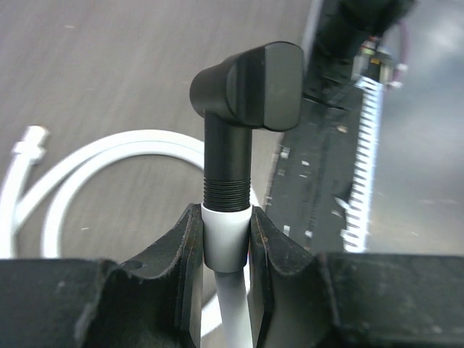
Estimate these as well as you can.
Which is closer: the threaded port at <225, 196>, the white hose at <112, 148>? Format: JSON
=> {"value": "threaded port"}
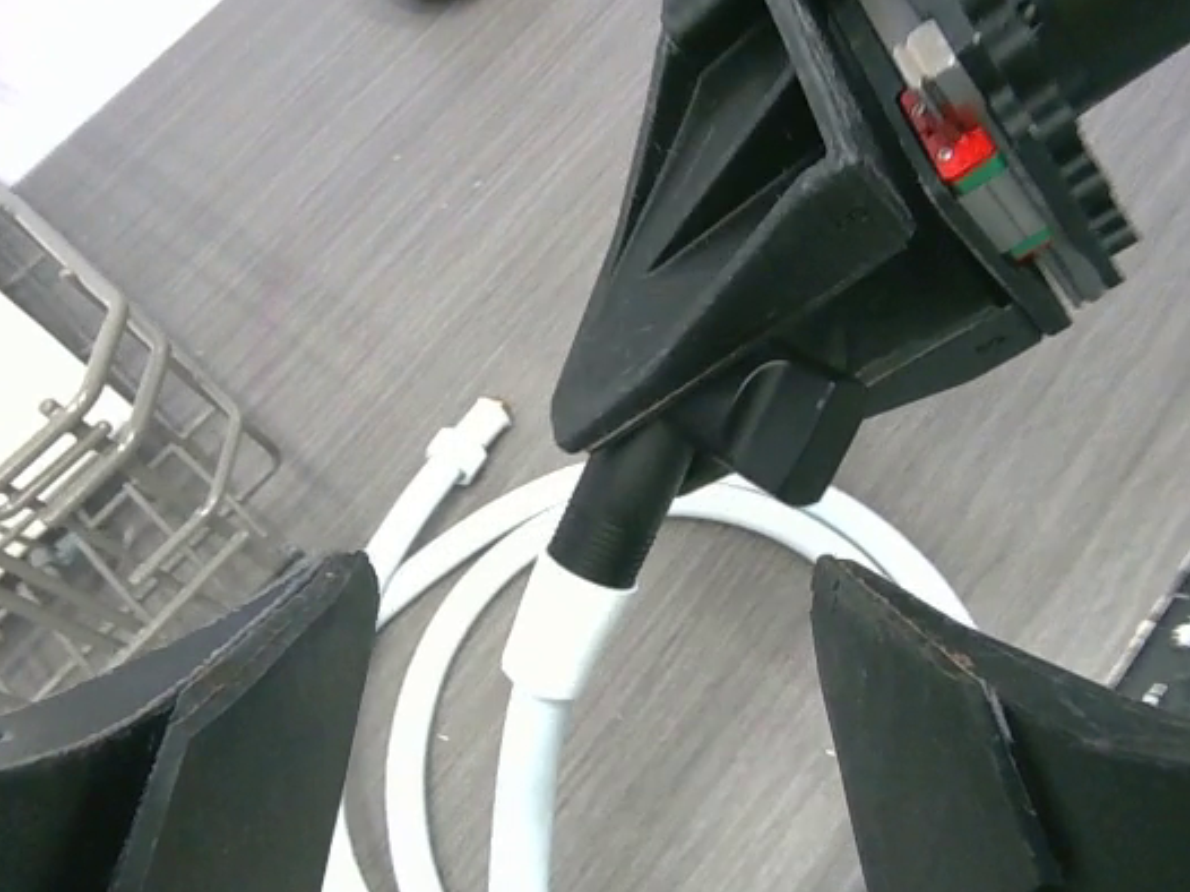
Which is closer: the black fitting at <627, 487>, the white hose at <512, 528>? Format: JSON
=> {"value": "black fitting"}
